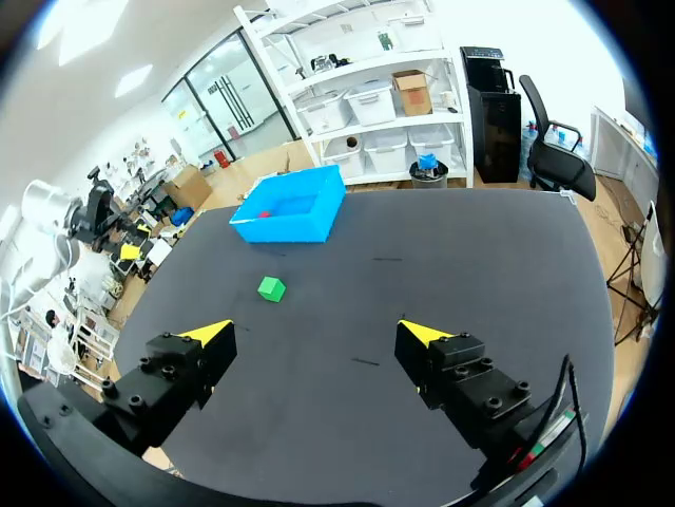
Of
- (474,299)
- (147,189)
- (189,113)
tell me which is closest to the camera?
(474,299)

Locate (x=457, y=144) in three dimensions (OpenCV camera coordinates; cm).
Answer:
(100.0, -77.7, 134.6)

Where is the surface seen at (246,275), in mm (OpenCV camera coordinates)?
(-163, 59, 441)

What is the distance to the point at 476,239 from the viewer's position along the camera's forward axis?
29.2 centimetres

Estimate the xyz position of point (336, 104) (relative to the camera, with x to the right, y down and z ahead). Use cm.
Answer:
(7.4, -89.2, 119.2)

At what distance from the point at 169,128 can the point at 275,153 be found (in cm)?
283.6

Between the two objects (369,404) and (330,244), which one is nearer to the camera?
(369,404)

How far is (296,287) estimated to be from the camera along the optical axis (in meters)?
0.370

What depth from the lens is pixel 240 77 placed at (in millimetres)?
2686

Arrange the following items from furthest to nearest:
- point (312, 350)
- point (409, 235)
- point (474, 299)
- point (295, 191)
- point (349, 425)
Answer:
1. point (295, 191)
2. point (409, 235)
3. point (312, 350)
4. point (474, 299)
5. point (349, 425)

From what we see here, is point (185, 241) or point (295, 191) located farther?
point (185, 241)

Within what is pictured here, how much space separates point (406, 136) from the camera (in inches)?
53.83

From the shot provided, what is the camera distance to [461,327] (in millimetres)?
223

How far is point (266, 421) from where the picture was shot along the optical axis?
225 mm

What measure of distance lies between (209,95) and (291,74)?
181.1 centimetres

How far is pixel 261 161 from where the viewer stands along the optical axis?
3191 millimetres

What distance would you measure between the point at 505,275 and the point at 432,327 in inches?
5.24

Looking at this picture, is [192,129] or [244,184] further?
[192,129]

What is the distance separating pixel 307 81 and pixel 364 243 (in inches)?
52.44

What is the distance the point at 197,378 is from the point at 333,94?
162.1 centimetres

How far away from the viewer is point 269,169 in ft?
9.125

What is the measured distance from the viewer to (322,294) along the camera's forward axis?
0.342 m

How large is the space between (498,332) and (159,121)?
5.525 m
